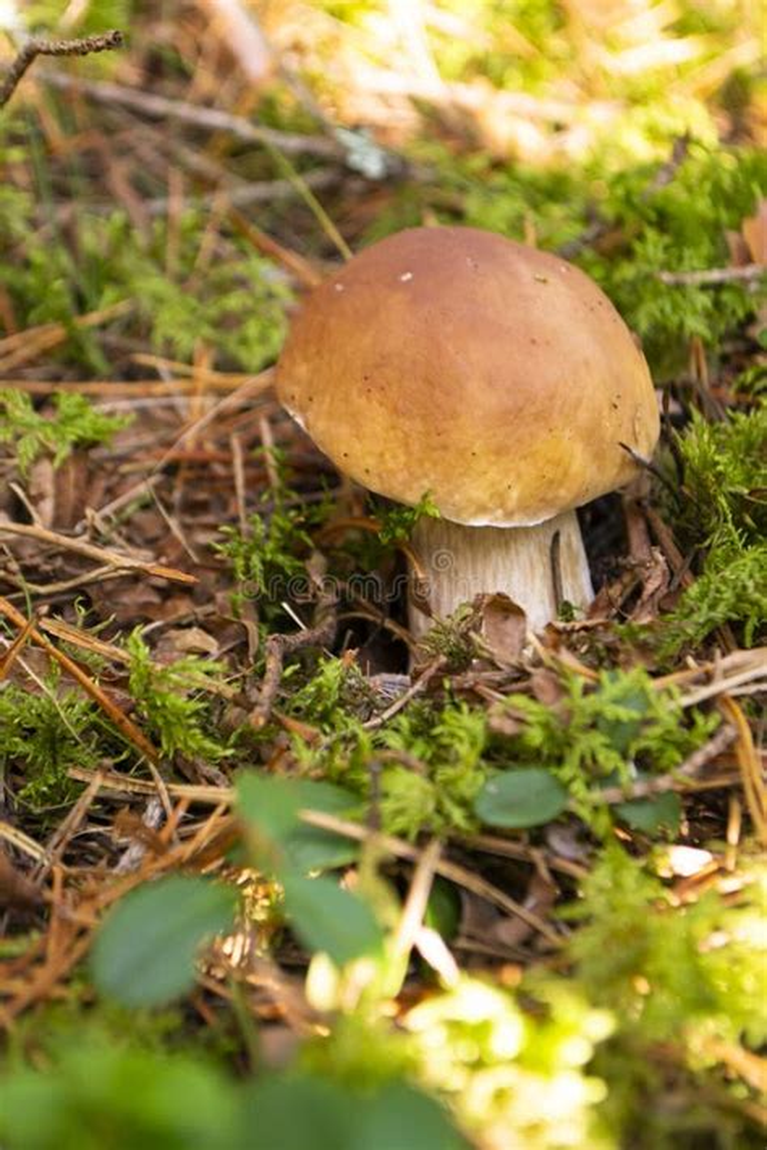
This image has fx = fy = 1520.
| distance camera to the mushroom at (474, 405) | 10.1 inches |
| the white mushroom stem camera range | 11.2 inches |
| Distance (the small branch at (194, 117), the white mushroom stem at (502, 566)) | 7.5 inches |
| the green leaf at (159, 938) distance from viewpoint | 8.0 inches |
